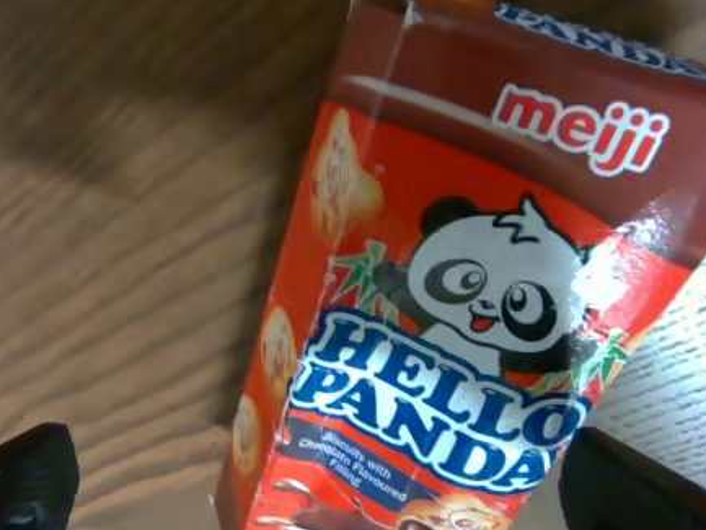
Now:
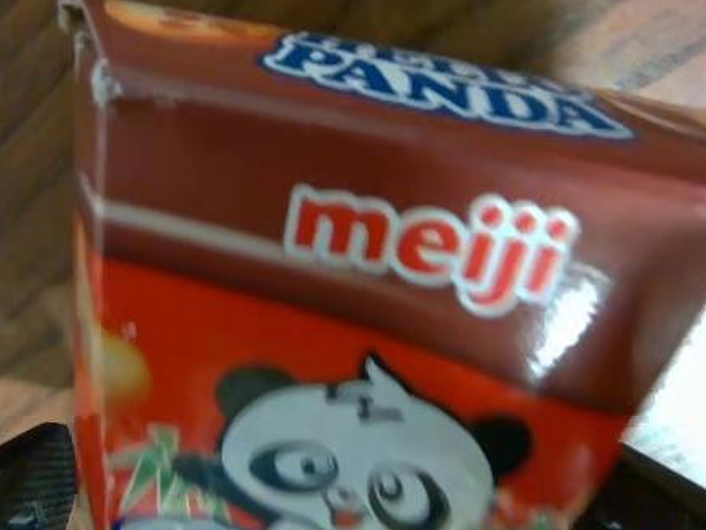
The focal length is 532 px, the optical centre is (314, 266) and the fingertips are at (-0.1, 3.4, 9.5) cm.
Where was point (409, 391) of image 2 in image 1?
[547, 225]
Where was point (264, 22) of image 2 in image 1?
out of view
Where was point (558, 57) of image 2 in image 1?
[667, 45]
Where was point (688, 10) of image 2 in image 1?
out of view
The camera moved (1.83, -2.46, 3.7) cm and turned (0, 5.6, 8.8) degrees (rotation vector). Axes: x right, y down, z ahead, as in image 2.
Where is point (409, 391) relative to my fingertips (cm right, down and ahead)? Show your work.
In image 1: (547, 225)
Lens distortion: small
Without the rotation = (547, 225) rotated by (0, -5.6, -8.8) degrees = (479, 196)
Disparity in y = 196 − 391 = -195 px
Pixels from centre = 196 − 266 = -70 px
Depth = (focal length × move down − pixels from centre × move ahead) / disparity = (532 × (-2.46) − (-70) × 3.7) / (-195) = (-1308.72 − (-259)) / (-195) = -1049.72 / (-195) = 5.4 cm
Right of the camera = (x − centre x) × depth / focal length = (409 − 314) × 5.4 / 532 = 1.0 cm
Down from the camera = (y − centre y) × depth / focal length = (391 − 266) × 5.4 / 532 = 1.3 cm
Offset = (right, down, depth) − fingertips = (1.0, 1.3, 5.4) − (-0.1, 3.4, 9.5) = (1.1, -2.1, -4.1) cm
Between the fingers? no
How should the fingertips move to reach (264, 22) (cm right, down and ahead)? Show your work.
In image 1: out of view, so can't triangulate
Estimated depth ≈ 7.7 cm
Right of the camera = (x − centre x) × depth / focal length = (264 − 314) × 7.7 / 532 = -0.7 cm
Down from the camera = (y − centre y) × depth / focal length = (22 − 266) × 7.7 / 532 = -3.5 cm
Offset = (right, down, depth) − fingertips = (-0.7, -3.5, 7.7) − (-0.1, 3.4, 9.5) = (-0.6, -6.9, -1.8) cm
Between the fingers? no
